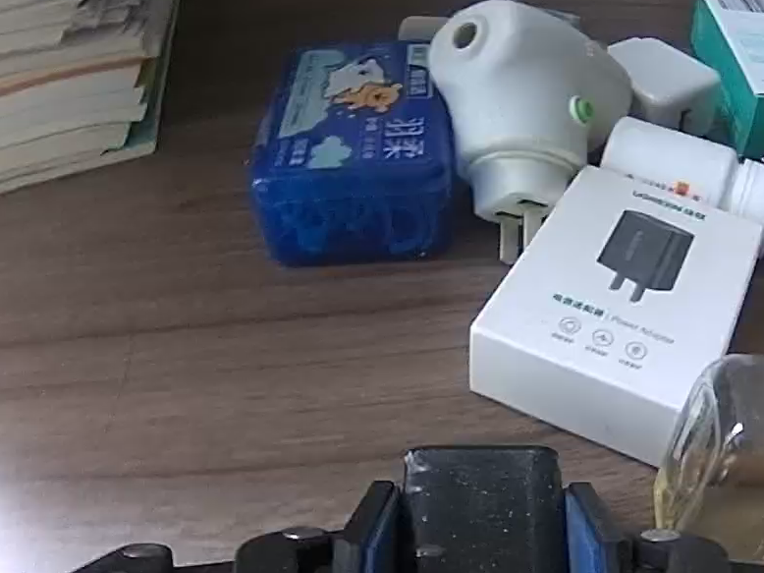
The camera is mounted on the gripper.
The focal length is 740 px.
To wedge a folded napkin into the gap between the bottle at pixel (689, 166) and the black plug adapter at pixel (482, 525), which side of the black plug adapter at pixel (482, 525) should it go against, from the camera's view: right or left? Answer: right
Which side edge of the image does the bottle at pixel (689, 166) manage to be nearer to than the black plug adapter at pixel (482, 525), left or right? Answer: right
